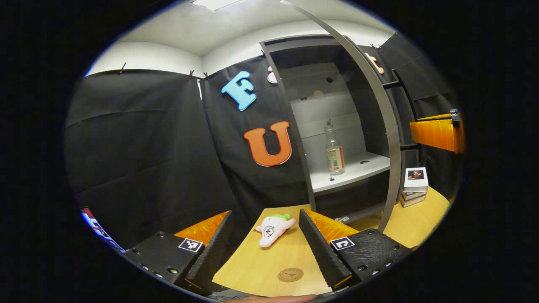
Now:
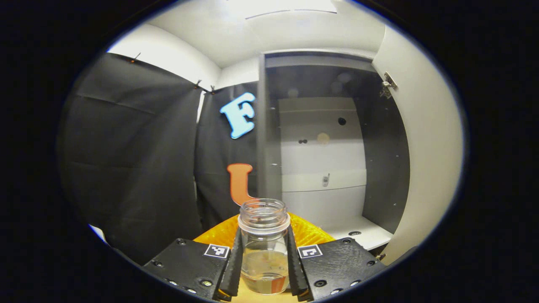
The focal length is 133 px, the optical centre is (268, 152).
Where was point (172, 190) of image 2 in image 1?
[201, 169]
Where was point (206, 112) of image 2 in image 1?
[208, 96]
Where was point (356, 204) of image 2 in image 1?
[358, 140]
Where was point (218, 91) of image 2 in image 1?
[212, 75]
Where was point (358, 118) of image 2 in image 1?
[341, 76]
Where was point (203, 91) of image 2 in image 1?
[197, 79]
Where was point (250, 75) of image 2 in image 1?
[237, 57]
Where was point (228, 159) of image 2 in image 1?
[242, 129]
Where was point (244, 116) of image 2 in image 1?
[245, 90]
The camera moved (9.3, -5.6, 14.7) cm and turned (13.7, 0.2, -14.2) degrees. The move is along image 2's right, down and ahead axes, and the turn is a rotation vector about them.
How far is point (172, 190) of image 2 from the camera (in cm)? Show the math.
Match in image 1: (201, 169)
Lens distortion: too large to triangulate
Estimated depth ≈ 65.9 cm
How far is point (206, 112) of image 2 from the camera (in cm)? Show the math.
Match in image 1: (208, 96)
Lens distortion: too large to triangulate
Estimated depth ≈ 93.9 cm
